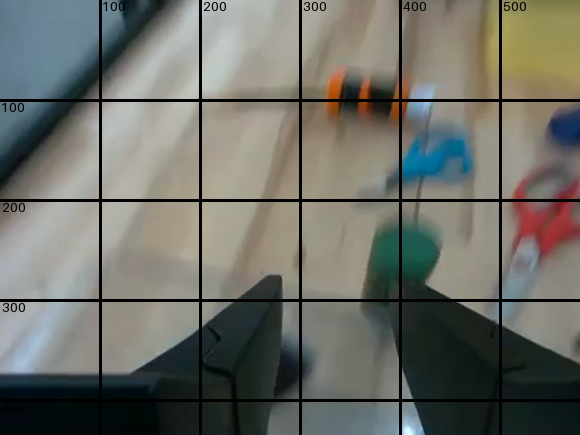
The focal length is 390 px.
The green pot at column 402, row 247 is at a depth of 19.1 centimeters.
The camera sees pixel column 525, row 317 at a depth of 26.4 centimeters.
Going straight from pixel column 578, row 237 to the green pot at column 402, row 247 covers 20.0 centimeters.
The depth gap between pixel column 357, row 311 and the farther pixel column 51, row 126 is 12.4 centimeters.
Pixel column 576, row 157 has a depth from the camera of 34.2 centimeters.
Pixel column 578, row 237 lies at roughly 29.6 centimeters from the camera.
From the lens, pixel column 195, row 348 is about 6.5 centimeters away.
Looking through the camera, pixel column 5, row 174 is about 36.4 centimeters away.
